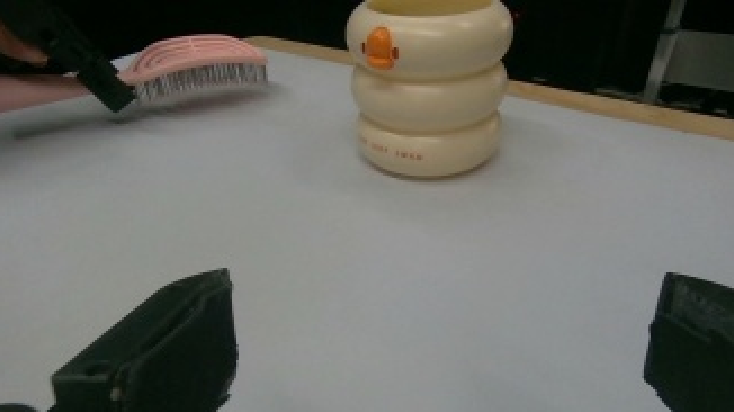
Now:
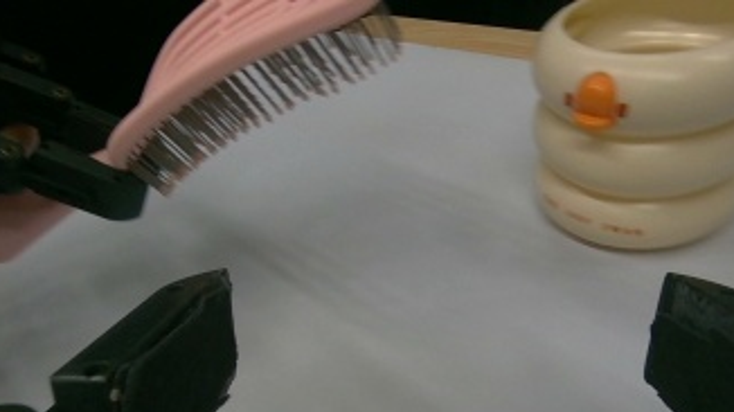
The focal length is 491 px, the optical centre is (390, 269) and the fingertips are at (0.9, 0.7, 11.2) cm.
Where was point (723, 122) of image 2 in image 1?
[469, 72]
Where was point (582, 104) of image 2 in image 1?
[371, 50]
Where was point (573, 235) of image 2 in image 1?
[383, 170]
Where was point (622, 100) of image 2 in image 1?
[395, 44]
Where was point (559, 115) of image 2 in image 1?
[361, 65]
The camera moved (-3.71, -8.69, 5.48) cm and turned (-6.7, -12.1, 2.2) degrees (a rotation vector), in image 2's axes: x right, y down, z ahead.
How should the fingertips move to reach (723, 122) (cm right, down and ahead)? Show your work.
Same point in image 1: (469, 72)
Lens distortion: small
Without the rotation = (469, 72) rotated by (6.7, 12.1, -2.2) degrees = (579, -18)
Disparity in x = 579 − 723 = -144 px
Pixels from centre = 579 − 390 = 189 px
Depth = (focal length × move right − pixels from centre × move ahead) / disparity = (491 × (-3.71) − 189 × 5.48) / (-144) = (-1821.61 − 1035.72) / (-144) = -2857.33 / (-144) = 19.8 cm
Right of the camera = (x − centre x) × depth / focal length = (723 − 390) × 19.8 / 491 = 13.4 cm
Down from the camera = (y − centre y) × depth / focal length = (122 − 269) × 19.8 / 491 = -5.9 cm
Offset = (right, down, depth) − fingertips = (13.4, -5.9, 19.8) − (0.9, 0.7, 11.2) = (12.5, -6.6, 8.6) cm
Between the fingers? no
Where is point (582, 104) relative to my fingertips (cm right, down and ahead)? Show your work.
Same point in image 1: (371, 50)
Lens distortion: small
Without the rotation = (371, 50) rotated by (6.7, 12.1, -2.2) degrees = (467, -28)
Disparity in y = -28 − 104 = -132 px
Pixels from centre = -28 − 269 = -297 px
Depth = (focal length × move down − pixels from centre × move ahead) / disparity = (491 × (-8.69) − (-297) × 5.48) / (-132) = (-4266.79 − (-1627.56)) / (-132) = -2639.23 / (-132) = 20.0 cm
Right of the camera = (x − centre x) × depth / focal length = (582 − 390) × 20.0 / 491 = 7.8 cm
Down from the camera = (y − centre y) × depth / focal length = (104 − 269) × 20.0 / 491 = -6.7 cm
Offset = (right, down, depth) − fingertips = (7.8, -6.7, 20.0) − (0.9, 0.7, 11.2) = (6.9, -7.4, 8.8) cm
Between the fingers? no
